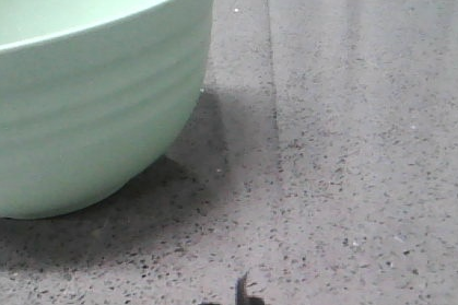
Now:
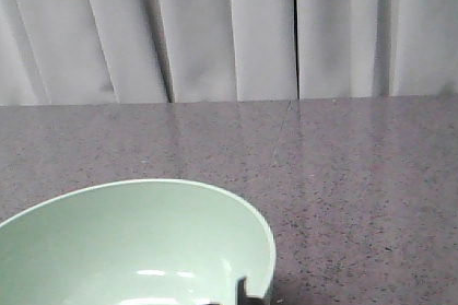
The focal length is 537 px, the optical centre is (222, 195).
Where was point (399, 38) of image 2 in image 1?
out of view
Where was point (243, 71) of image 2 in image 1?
out of view
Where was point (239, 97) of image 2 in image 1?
out of view
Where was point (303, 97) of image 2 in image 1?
out of view
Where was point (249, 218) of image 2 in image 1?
out of view
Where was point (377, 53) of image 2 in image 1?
out of view
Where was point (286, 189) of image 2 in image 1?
[248, 27]
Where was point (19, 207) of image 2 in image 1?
out of view
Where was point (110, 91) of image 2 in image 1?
out of view
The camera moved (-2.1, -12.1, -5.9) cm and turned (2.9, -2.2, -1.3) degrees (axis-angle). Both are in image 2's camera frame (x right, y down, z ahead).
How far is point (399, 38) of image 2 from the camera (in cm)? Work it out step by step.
Match in image 1: out of view, so can't triangulate
Depth by eye: about 70.2 cm
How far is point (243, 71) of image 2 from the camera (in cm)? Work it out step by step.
Match in image 1: out of view, so can't triangulate
Depth by eye: about 77.3 cm
